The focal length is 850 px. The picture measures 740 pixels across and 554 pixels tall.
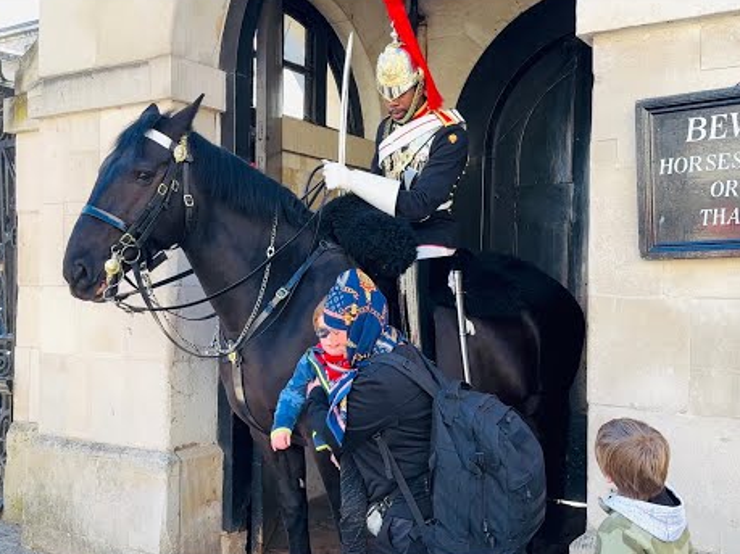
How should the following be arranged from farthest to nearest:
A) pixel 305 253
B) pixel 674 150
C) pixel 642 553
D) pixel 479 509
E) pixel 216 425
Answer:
pixel 216 425
pixel 305 253
pixel 674 150
pixel 479 509
pixel 642 553

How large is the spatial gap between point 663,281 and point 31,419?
4.33 m

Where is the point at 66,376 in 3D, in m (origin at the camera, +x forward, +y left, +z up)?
(5.12, 1.84, -0.60)

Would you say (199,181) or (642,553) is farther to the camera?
(199,181)

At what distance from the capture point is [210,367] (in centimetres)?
495

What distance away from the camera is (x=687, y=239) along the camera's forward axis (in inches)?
130

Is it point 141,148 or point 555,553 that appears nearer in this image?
point 141,148

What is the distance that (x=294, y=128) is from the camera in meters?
6.53

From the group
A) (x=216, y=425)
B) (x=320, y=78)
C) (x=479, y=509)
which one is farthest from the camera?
(x=320, y=78)

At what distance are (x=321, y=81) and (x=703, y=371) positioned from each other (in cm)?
470

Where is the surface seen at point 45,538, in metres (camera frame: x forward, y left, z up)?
(5.16, 1.99, -1.61)

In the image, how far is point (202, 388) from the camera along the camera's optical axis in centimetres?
492

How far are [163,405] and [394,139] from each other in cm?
196

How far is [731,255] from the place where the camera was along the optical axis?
322cm

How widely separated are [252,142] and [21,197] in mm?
1733

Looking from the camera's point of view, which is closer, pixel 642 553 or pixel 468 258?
pixel 642 553

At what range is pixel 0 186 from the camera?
20.7 ft

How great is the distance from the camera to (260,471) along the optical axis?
5073 mm

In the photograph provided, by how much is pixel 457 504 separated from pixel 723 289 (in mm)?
1365

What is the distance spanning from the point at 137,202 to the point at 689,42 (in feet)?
7.73

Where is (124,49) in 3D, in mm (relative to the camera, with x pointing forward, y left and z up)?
(4929, 1423, 1325)

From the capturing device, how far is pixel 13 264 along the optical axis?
20.4 feet

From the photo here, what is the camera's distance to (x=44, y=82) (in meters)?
5.27
